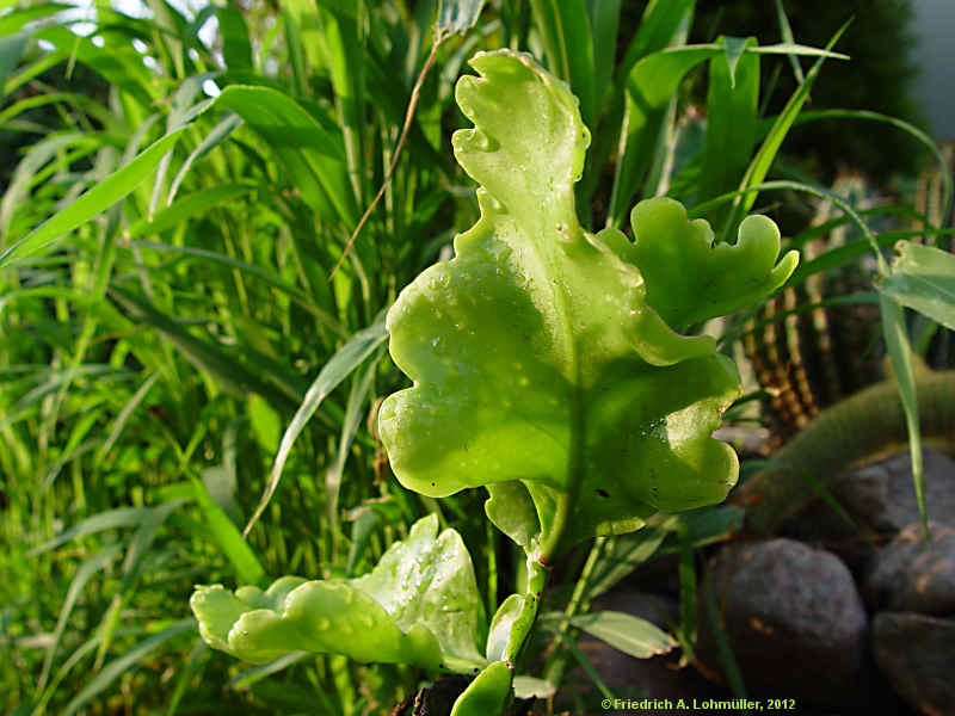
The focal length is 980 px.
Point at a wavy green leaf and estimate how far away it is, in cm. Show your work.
Position in the image: (565, 333)
Endpoints: (511, 54), (601, 530)
Apparent size = √((601 − 511)² + (530 − 54)²) = 484 px
Real size ≈ 14.4 cm
Distance from the camera = focal length × real size / apparent size = 980 × 14.4 / 484 = 29.2 cm
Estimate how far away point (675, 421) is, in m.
0.29
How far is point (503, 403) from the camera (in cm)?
29.4
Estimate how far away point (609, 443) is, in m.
0.30
